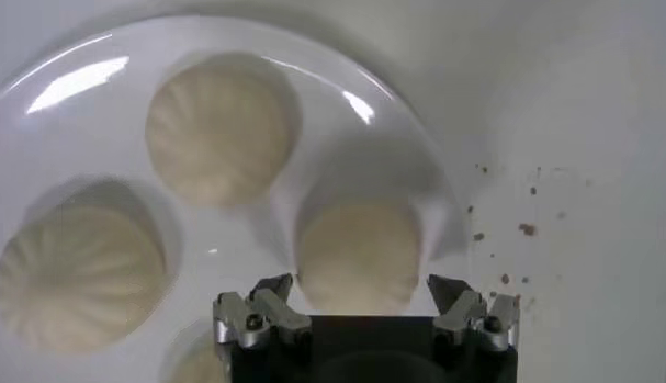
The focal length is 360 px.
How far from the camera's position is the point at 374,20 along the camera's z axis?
251 mm

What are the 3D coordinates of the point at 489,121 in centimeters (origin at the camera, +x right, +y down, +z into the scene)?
(11.6, -5.2, 26.5)

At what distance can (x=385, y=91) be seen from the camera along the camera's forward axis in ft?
0.739

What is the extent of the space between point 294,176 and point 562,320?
24.0 cm

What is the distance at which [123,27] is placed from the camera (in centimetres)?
20.3

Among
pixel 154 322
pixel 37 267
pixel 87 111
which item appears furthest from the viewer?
pixel 154 322

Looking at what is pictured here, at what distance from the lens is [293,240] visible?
24.5 cm

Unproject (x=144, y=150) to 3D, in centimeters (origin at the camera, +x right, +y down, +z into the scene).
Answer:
(-11.6, -2.5, 22.6)

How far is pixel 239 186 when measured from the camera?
0.209m

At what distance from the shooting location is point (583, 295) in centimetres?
28.1

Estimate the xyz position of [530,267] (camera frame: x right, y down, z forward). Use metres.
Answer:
(0.153, 0.058, 0.274)

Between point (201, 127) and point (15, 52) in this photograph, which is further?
point (15, 52)

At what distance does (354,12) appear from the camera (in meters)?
0.249

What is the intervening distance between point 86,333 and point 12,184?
0.097m

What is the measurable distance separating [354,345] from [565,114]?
243 mm

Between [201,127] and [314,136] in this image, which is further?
[314,136]

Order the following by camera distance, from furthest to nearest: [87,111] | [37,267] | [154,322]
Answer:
1. [154,322]
2. [87,111]
3. [37,267]

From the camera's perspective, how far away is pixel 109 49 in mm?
205

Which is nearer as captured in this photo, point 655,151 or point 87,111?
point 87,111

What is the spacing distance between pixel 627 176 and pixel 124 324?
366 millimetres

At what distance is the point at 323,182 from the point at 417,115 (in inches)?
3.27

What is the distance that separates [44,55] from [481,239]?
0.310m

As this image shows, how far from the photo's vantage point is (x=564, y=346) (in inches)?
11.06
